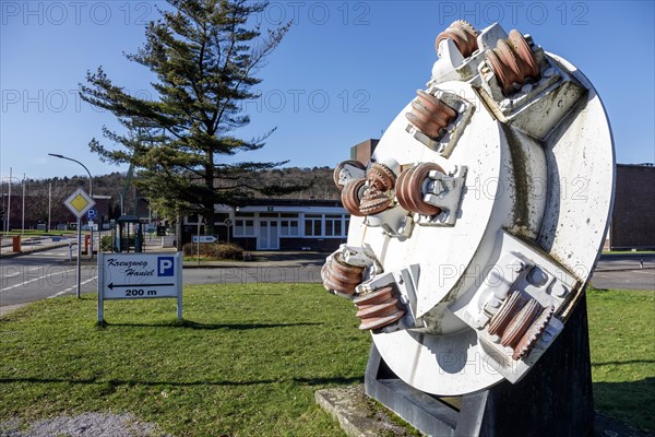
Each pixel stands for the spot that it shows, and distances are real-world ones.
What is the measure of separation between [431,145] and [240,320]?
6438mm

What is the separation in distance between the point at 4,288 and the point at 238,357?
11251mm

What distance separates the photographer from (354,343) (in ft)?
23.1

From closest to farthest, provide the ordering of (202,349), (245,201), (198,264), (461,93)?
(461,93) < (202,349) < (198,264) < (245,201)

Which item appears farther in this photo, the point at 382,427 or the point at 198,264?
the point at 198,264

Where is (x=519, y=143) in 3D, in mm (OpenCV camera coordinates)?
(1141, -445, 2805)

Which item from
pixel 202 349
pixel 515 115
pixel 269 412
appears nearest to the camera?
pixel 515 115

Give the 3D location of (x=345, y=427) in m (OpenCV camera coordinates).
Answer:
(0.14, 1.66, 3.75)

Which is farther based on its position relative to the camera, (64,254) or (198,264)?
(64,254)

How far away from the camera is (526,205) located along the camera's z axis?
110 inches

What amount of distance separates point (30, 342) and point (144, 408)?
3.59m

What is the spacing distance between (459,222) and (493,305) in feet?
2.03

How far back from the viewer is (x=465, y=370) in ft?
9.66

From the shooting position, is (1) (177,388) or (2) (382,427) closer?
(2) (382,427)

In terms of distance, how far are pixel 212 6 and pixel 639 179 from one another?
40.7m

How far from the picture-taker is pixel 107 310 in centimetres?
978

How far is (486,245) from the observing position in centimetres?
274

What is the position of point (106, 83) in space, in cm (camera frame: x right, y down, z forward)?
(-1197, -730, 2552)

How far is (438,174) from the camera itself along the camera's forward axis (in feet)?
9.40

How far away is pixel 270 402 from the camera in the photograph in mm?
4645

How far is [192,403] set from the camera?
4.65 metres

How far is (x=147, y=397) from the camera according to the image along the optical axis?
15.9ft

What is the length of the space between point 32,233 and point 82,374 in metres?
70.4
